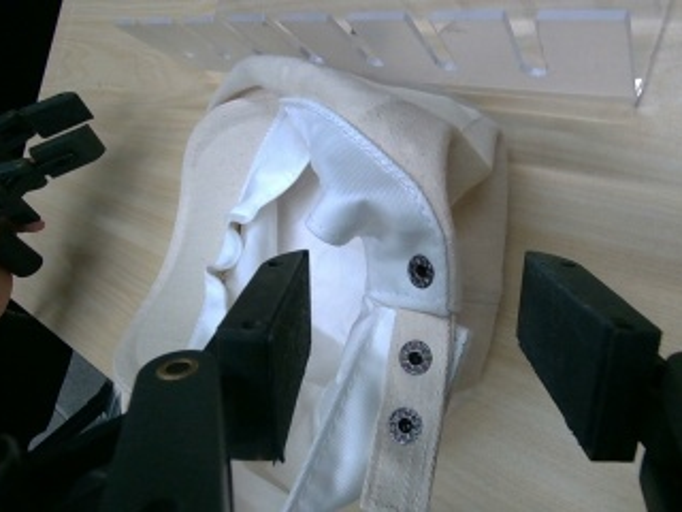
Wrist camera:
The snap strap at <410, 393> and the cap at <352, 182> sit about 6.5 centimeters from each other.
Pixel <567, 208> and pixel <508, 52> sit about 6.9 centimeters from each other.
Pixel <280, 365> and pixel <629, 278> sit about 15.5 centimeters from each other.
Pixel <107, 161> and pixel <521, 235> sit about 36.5 centimeters from each other.
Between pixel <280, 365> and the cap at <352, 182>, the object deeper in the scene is the cap at <352, 182>.
